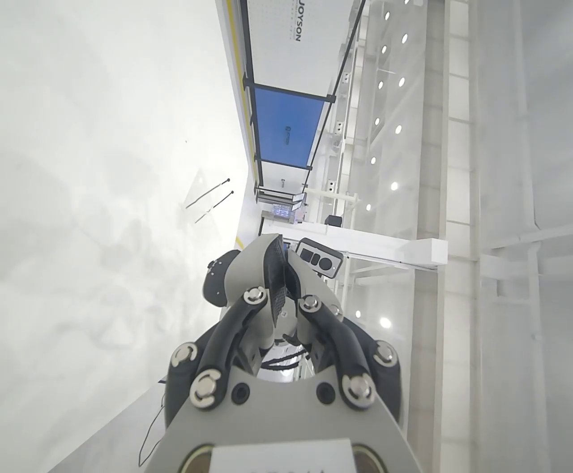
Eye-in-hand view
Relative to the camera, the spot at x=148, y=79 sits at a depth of 199 mm.
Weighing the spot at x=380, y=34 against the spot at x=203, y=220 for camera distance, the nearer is the spot at x=203, y=220.
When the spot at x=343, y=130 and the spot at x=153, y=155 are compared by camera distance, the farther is the spot at x=343, y=130.
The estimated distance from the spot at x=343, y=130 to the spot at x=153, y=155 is 6436 mm.
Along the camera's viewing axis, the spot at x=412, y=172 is 4335 mm out.
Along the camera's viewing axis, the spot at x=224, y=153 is 450 mm out.
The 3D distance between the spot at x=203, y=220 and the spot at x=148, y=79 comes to 240 mm.
